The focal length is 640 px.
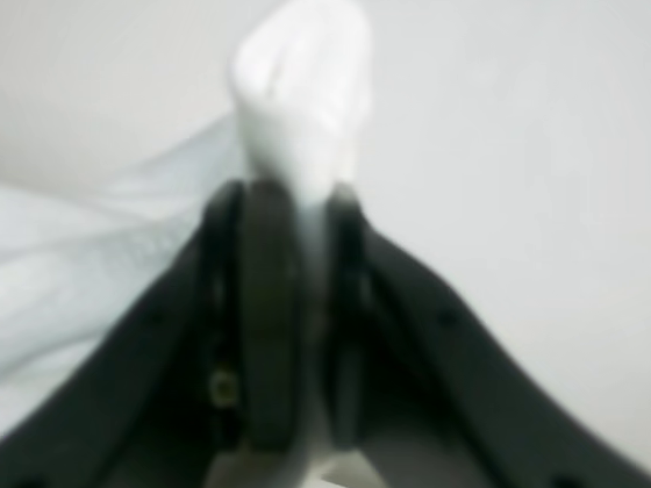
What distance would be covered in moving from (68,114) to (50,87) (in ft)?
0.079

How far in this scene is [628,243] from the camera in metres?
0.527

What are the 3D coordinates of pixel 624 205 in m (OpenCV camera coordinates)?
(0.237, -0.030, 0.516)

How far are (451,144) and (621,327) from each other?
0.723ft

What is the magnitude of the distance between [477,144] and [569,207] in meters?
0.092

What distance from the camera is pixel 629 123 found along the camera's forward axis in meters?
0.492

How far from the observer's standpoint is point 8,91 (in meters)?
0.510

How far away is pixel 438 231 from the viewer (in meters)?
0.536

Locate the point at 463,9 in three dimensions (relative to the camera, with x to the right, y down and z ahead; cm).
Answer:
(9.9, -16.9, 47.0)

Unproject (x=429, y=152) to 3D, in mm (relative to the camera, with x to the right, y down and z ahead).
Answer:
(82, -72, 512)

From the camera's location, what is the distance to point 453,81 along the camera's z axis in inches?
19.28

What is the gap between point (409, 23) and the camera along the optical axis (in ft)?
1.560

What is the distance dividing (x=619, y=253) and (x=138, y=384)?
528 millimetres

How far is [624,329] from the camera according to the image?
555 millimetres

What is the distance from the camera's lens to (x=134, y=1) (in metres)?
0.477

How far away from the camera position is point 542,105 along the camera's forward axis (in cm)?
49.1
